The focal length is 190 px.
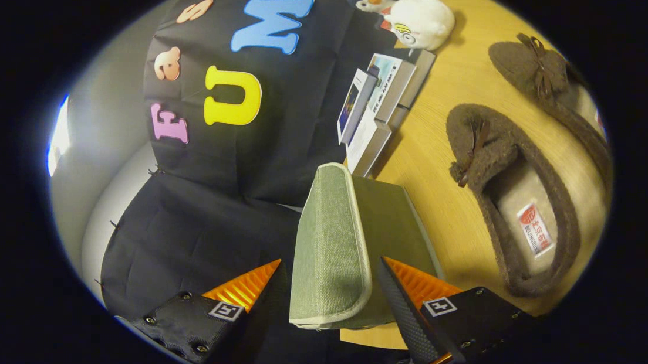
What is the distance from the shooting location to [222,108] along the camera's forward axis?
780 millimetres

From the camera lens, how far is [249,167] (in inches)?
40.88

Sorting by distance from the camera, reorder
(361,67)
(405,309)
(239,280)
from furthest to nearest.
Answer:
(361,67) > (239,280) > (405,309)

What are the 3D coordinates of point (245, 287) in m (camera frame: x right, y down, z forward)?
(-0.049, 0.074, 0.094)

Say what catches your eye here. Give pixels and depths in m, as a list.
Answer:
- table (431,162): 0.293 m

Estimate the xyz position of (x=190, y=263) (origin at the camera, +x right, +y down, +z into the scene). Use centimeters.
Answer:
(-68.6, 46.6, 71.9)

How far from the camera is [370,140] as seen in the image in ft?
1.311

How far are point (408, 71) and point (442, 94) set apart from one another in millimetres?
89

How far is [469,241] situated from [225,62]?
1.028 metres

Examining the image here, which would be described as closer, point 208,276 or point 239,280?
point 239,280

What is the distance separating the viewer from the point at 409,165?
0.355 m

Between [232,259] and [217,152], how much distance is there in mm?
673

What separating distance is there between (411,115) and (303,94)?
0.525 meters

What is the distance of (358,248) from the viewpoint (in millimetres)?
166

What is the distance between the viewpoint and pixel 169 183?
1.032m

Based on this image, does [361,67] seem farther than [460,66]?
Yes

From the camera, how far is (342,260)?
160mm

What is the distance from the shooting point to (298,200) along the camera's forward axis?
47.29 inches
